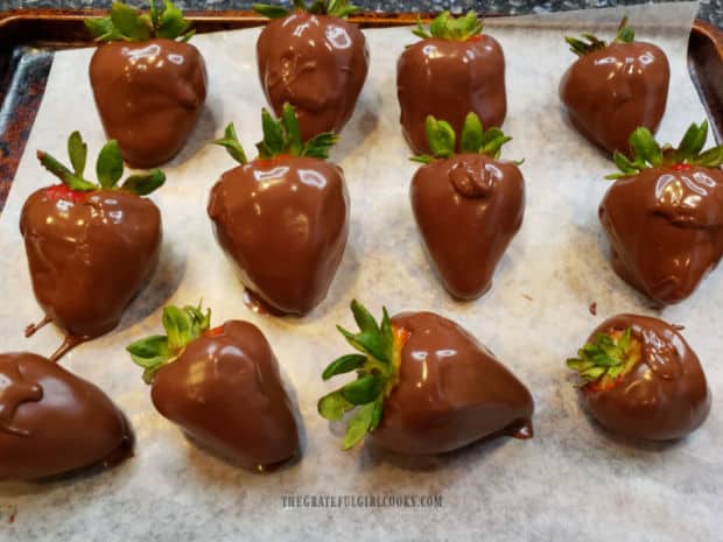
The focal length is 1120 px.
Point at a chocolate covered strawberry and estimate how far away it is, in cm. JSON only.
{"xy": [90, 239], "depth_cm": 30.9}
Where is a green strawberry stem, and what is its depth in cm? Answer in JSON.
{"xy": [367, 374], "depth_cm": 28.3}
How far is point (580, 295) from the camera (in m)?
0.330
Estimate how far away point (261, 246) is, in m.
0.311
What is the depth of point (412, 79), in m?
0.350
